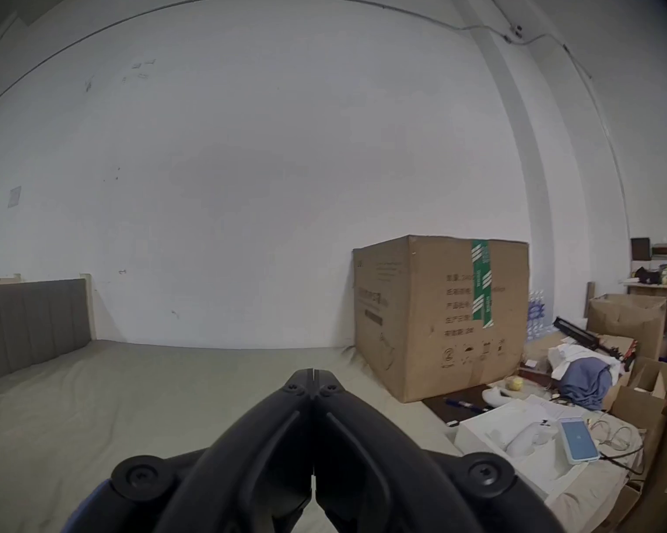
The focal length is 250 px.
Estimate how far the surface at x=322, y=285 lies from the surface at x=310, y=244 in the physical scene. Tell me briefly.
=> Just about 21.4 cm.
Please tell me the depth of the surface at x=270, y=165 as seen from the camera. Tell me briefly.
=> Estimated at 118.5 cm.
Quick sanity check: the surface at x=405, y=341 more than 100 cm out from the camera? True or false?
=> false
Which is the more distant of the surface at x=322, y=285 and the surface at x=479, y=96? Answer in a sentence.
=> The more distant is the surface at x=479, y=96.
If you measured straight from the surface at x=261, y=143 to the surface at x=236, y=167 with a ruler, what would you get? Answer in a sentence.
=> That's roughly 18.5 cm.
